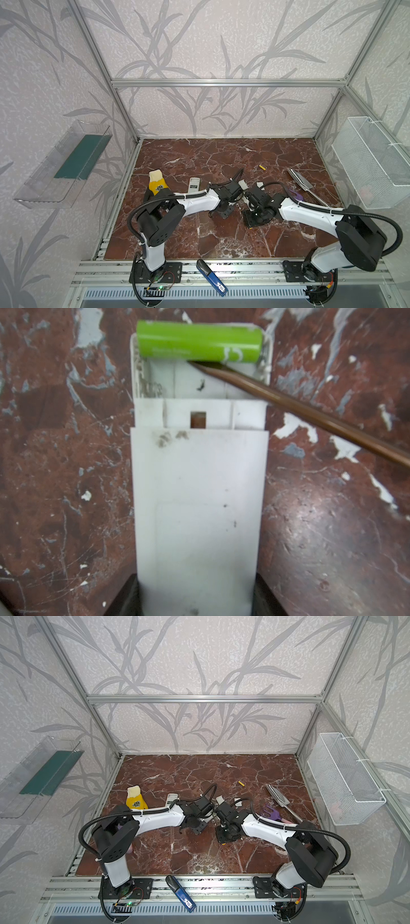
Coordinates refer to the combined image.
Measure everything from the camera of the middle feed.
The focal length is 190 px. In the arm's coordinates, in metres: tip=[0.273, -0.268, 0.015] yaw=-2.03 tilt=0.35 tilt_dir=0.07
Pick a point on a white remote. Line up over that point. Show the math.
White remote: pixel (198, 513)
Where the gripper would land: (196, 587)
Offset right in the picture ≈ 0.003 m
Offset up in the picture ≈ 0.041 m
Picture right, in the arm's axes = (cos(yaw), sin(yaw)) = (cos(-2.03), sin(-2.03)) = (-0.443, -0.896)
Picture up, in the arm's axes = (-sin(yaw), cos(yaw)) = (0.896, -0.443)
Move = offset right · picture right + offset up · picture up = 0.003 · (-0.443, -0.896) + 0.041 · (0.896, -0.443) = (0.035, -0.021) m
Target = tip + move = (0.273, -0.268) + (0.035, -0.021) = (0.308, -0.289) m
Length of the move = √(0.035² + (-0.021)²) = 0.041 m
Lined up before the move (within 0.02 m)? 0.041 ≥ 0.02, so no
